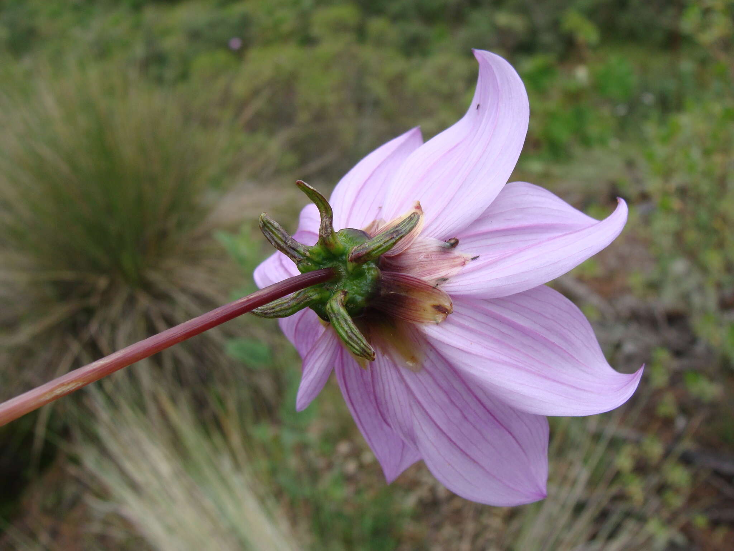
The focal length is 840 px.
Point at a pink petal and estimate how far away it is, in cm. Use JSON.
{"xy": [533, 353], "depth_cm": 16.7}
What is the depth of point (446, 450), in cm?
17.5
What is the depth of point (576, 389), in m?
0.163
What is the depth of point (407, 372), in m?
0.176
